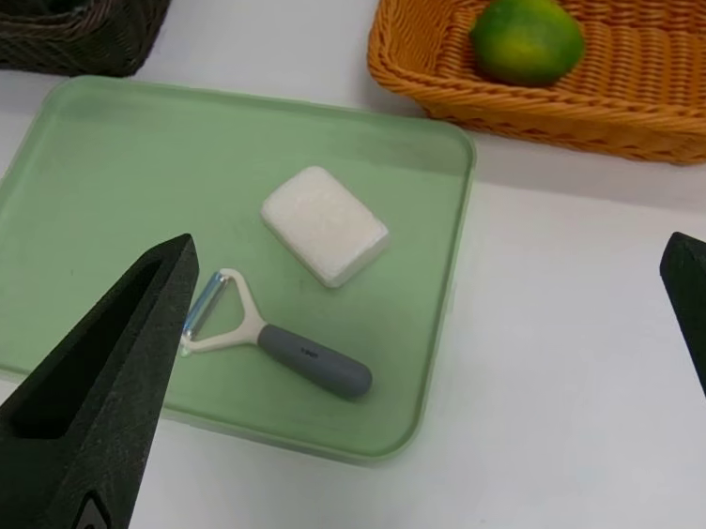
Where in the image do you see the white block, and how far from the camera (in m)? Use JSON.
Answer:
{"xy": [325, 223], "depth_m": 0.444}

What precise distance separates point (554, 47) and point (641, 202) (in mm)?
133

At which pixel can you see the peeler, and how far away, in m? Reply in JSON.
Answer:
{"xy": [275, 340], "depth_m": 0.420}

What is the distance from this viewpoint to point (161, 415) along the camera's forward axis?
42.1cm

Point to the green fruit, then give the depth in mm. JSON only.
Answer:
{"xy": [527, 37], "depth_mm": 437}

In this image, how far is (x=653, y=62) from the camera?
1.601 ft

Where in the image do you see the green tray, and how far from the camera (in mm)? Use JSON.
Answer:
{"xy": [80, 202], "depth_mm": 511}

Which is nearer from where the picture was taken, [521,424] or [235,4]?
[521,424]

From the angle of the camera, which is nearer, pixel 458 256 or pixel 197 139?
pixel 458 256

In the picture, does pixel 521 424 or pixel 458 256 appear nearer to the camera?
pixel 521 424

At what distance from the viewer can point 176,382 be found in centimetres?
43.4

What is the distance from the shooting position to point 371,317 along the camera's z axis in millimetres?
436

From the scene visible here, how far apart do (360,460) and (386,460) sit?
0.017m

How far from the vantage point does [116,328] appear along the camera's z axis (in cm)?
9.5

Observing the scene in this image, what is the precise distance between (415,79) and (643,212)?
7.83 inches

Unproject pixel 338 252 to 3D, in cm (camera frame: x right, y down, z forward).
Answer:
(-1.0, -0.8, 43.3)

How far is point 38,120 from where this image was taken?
1.791 feet

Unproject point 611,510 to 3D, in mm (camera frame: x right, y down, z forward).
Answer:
(159, 152, 364)

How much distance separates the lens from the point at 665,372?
39.6cm

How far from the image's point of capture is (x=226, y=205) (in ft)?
1.611

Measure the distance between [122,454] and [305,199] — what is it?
37.7 cm
